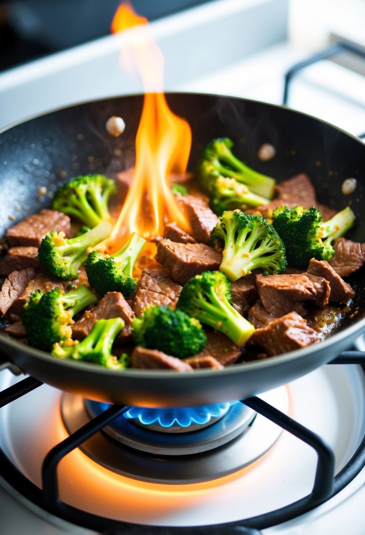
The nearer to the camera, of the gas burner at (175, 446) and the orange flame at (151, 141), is the gas burner.
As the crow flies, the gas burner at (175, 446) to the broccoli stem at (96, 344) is 8.8 centimetres.
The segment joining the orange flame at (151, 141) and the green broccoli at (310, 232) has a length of 14.9 centimetres.
